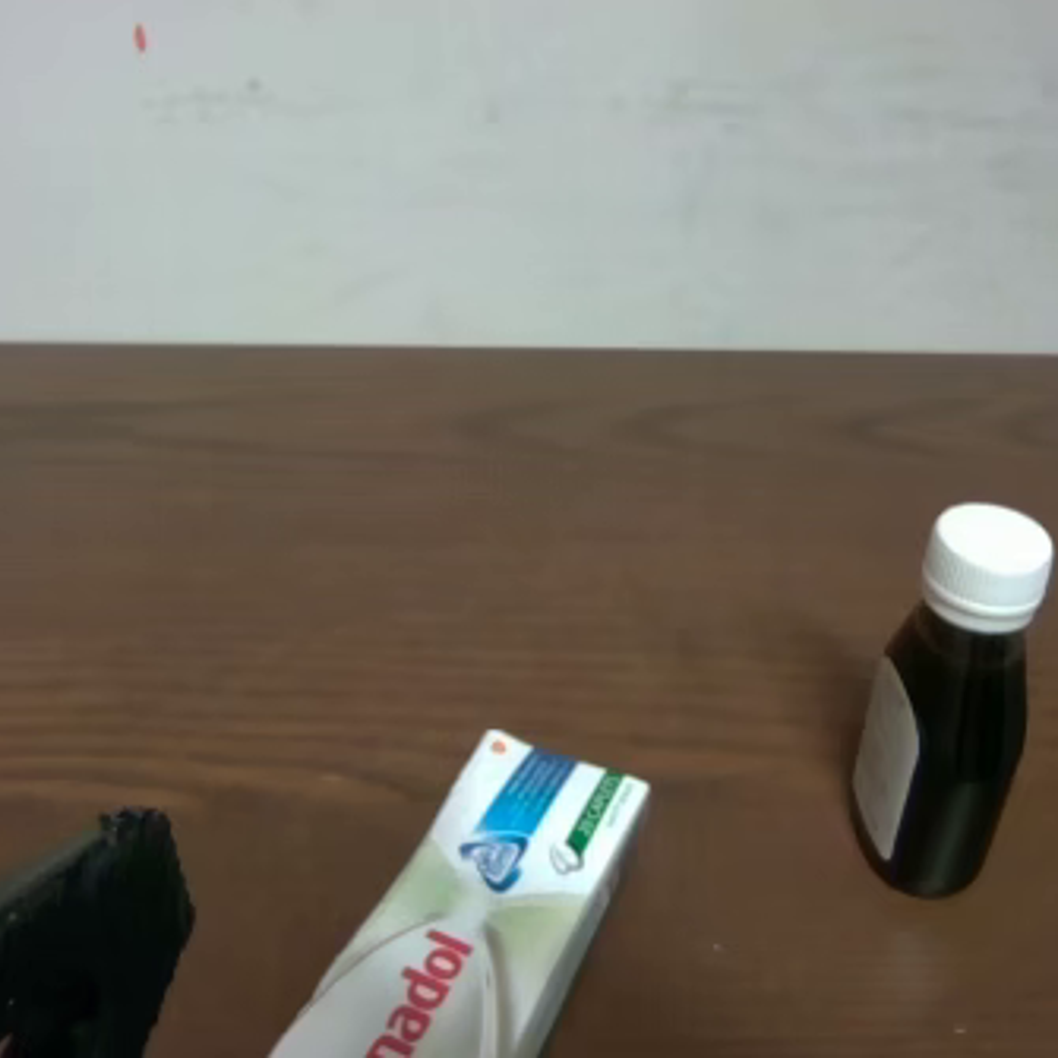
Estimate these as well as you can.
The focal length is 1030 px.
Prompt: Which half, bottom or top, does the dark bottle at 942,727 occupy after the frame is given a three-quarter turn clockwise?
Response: top

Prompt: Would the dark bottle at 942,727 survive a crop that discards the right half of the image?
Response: no

